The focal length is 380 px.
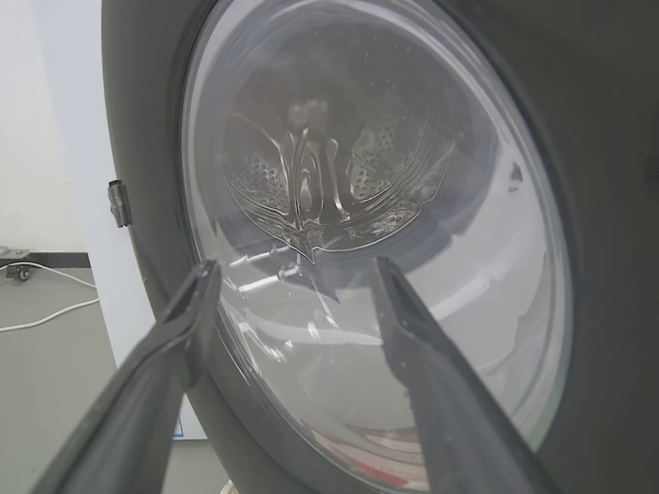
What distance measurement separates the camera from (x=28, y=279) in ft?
3.291

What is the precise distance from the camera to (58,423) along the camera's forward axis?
24.83 inches

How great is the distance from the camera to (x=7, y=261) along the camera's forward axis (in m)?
0.996

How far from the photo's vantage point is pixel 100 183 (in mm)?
385

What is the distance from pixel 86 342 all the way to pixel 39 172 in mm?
475

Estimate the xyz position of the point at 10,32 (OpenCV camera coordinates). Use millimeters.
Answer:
(-711, -482, 773)

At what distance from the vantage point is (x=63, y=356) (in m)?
0.776

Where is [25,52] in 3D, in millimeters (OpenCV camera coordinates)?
(-686, -443, 793)

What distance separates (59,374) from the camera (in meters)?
0.731

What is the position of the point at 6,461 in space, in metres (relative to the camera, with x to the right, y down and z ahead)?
(-0.528, 0.352, 0.566)

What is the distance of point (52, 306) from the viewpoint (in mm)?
917

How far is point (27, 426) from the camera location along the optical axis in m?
0.623

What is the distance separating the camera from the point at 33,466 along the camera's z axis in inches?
21.92
